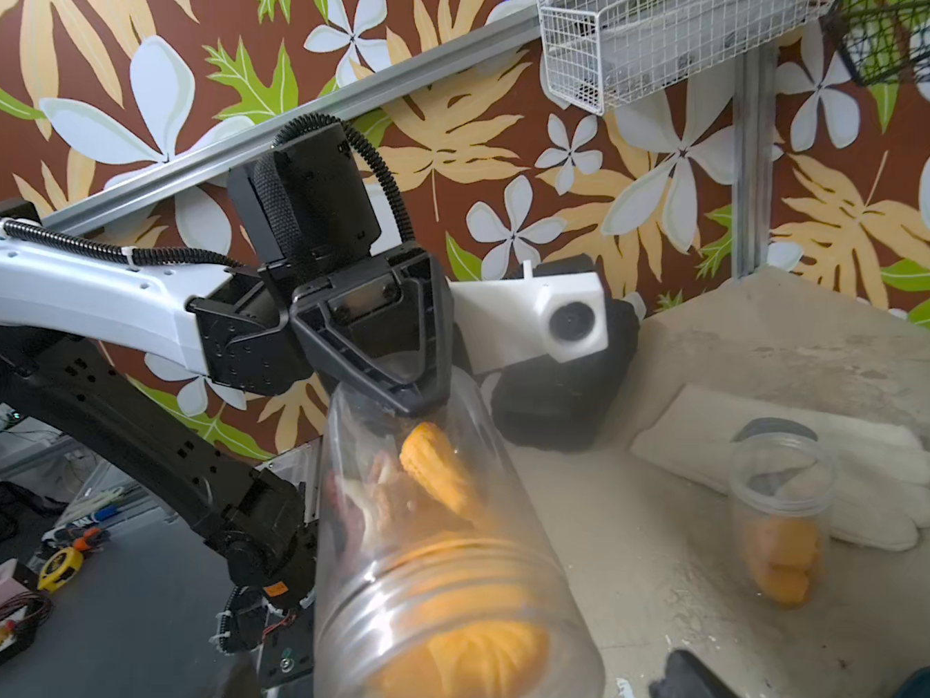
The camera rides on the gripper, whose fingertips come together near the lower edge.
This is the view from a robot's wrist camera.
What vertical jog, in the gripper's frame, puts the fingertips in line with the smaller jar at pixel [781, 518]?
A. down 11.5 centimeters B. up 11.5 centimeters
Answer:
A. down 11.5 centimeters
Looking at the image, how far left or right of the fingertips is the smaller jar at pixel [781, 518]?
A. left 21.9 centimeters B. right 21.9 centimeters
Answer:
B. right 21.9 centimeters
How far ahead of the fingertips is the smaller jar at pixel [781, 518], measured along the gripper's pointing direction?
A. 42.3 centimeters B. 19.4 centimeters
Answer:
B. 19.4 centimeters
